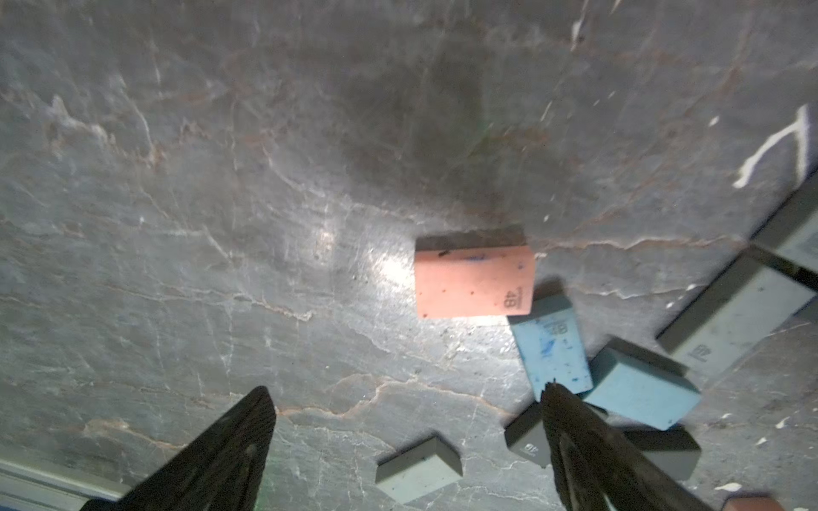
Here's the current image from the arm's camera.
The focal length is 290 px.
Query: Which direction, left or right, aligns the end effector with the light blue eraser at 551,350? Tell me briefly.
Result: Right!
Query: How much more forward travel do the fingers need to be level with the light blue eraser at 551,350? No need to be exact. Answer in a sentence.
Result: That'd be 23 millimeters.
